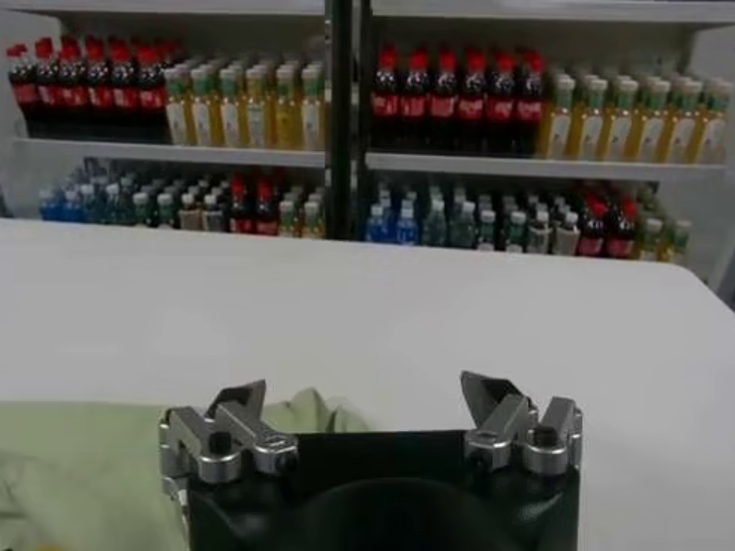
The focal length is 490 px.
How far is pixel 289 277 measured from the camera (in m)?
0.553

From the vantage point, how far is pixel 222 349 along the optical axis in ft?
1.447

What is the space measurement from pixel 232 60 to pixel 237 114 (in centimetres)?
30.3

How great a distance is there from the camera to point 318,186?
155.7cm

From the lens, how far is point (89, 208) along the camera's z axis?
142.2cm

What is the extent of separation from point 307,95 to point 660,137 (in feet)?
2.963

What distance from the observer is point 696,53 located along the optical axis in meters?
1.474

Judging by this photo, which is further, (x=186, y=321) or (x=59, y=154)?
(x=59, y=154)

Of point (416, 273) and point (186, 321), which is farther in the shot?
point (416, 273)

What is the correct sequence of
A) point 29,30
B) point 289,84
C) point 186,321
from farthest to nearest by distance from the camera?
1. point 29,30
2. point 289,84
3. point 186,321

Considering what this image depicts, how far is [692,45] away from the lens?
147.2 centimetres

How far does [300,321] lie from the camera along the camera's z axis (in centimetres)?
48.5

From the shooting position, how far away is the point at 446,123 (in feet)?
4.236

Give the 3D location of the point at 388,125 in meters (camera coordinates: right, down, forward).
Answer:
(0.053, -0.392, 1.296)

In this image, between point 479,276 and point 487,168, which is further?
point 487,168

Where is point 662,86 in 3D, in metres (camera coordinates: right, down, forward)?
(0.712, -0.457, 1.211)

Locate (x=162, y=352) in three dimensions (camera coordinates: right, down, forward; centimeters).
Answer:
(-18.4, 6.9, 43.3)

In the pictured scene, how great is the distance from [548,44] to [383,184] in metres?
0.632

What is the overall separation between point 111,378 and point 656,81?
1.349 metres

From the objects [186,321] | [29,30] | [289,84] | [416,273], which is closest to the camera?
[186,321]

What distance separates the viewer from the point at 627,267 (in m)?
0.611

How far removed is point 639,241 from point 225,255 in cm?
119.8

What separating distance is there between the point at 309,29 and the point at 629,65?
0.968 meters
